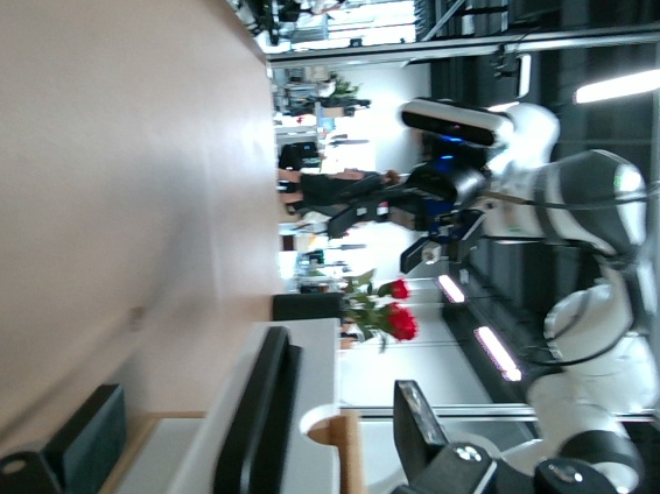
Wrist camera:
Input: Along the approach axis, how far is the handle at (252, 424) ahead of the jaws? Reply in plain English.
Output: The handle at (252, 424) is 1.7 in ahead.
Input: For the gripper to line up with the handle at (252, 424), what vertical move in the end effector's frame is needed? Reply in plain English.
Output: Jog 1.5 in down.
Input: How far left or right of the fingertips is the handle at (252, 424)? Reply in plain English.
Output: About 0.3 in to the left.
